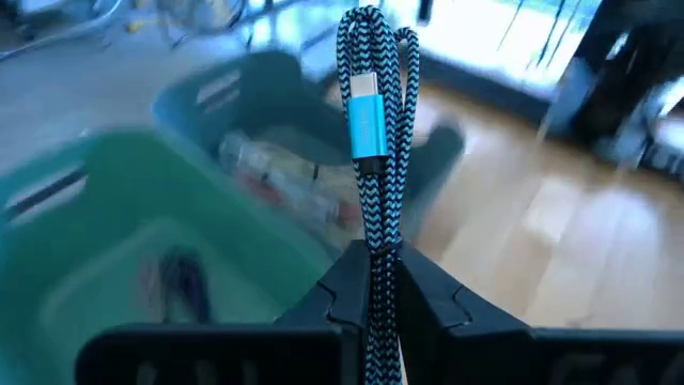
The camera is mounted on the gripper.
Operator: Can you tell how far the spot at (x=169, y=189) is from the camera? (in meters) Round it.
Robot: ~0.34 meters
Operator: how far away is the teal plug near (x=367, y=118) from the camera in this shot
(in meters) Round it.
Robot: ~0.09 meters
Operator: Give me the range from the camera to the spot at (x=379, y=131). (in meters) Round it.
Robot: ~0.09 meters
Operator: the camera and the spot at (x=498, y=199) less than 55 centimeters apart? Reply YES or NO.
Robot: YES
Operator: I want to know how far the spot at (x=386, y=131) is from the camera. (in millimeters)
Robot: ~95 millimeters
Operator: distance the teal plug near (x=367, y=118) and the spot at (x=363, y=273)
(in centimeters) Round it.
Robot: ~4 centimeters
